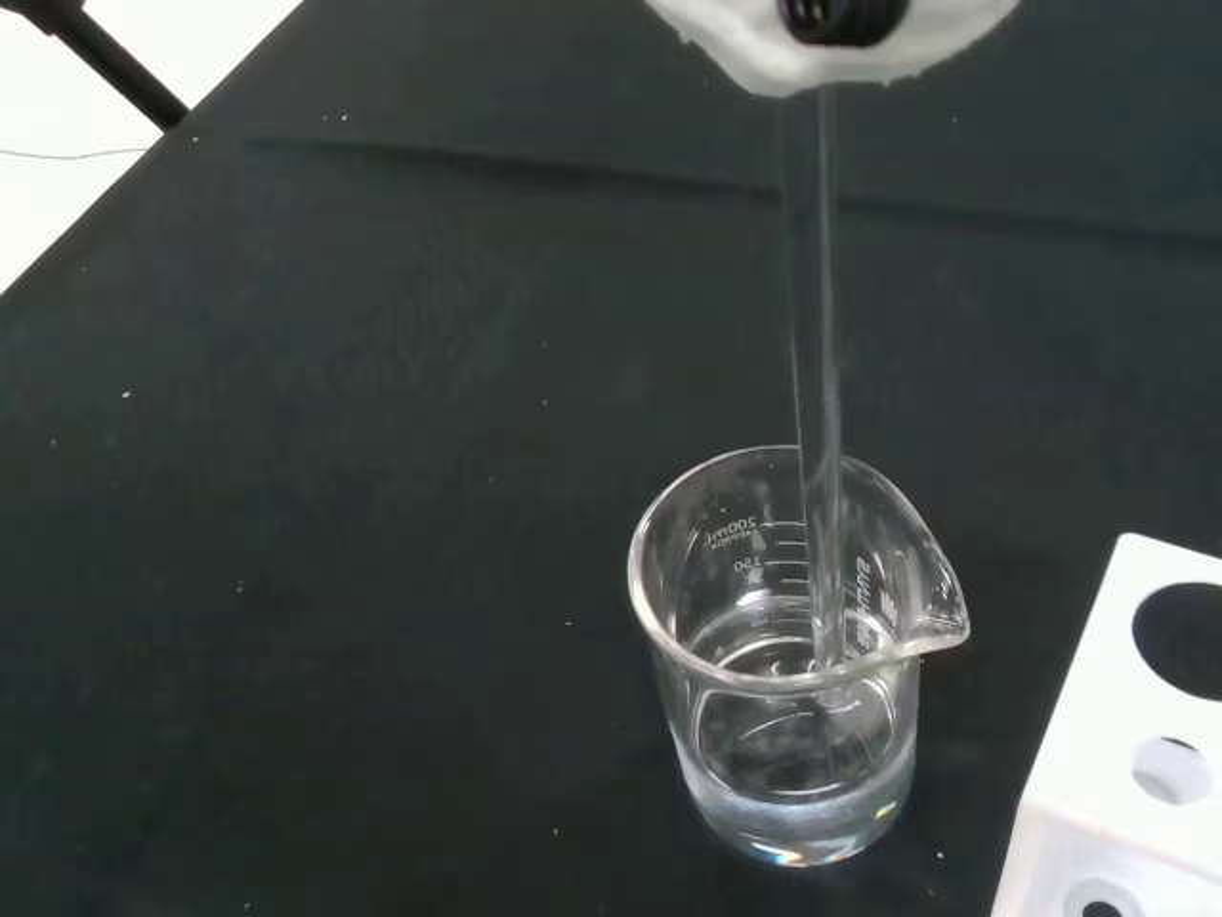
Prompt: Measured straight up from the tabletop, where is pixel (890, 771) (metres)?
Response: 0.034 m

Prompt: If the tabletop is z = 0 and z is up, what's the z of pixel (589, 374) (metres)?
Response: 0.000 m

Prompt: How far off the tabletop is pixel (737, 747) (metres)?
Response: 0.066 m

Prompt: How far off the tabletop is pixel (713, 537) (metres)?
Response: 0.075 m

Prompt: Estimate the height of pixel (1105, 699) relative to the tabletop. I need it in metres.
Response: 0.087 m

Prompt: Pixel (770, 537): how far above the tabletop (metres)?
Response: 0.067 m

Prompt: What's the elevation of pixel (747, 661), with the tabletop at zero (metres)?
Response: 0.018 m

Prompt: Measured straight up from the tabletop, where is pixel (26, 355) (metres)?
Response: 0.000 m

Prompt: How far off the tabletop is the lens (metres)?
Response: 0.315 m

